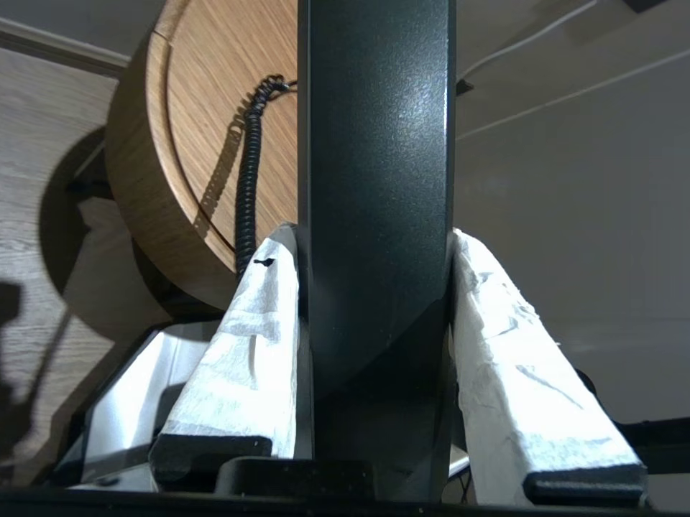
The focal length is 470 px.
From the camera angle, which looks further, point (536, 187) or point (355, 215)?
point (536, 187)

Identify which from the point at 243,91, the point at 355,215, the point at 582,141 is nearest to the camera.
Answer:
the point at 355,215

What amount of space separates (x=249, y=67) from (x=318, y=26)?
1.414 feet

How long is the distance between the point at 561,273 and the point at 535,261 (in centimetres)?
6.8

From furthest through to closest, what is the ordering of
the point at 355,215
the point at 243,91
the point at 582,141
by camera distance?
the point at 582,141, the point at 243,91, the point at 355,215

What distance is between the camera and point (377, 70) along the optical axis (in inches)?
3.50

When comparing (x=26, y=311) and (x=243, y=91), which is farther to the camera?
(x=26, y=311)

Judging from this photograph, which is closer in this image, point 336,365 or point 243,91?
point 336,365

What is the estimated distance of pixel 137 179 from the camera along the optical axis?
1.404ft

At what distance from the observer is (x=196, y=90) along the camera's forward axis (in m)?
0.434

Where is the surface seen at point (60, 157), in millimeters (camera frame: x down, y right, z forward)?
(-189, -534, 853)

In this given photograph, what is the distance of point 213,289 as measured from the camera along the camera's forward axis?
0.463m

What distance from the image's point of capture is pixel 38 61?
0.836 m

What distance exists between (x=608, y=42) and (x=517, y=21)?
215mm

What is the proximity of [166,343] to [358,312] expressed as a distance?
67.2 cm

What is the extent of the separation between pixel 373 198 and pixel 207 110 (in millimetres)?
394

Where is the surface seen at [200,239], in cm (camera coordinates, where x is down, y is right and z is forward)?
(-1.7, -12.8, 41.0)

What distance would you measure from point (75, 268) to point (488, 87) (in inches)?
36.84

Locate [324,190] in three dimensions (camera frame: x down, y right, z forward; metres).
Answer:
(-0.013, -0.004, 0.091)

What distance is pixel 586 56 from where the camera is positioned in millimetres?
958

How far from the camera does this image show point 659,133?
902 millimetres

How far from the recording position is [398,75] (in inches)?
3.52

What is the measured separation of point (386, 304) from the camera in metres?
0.094
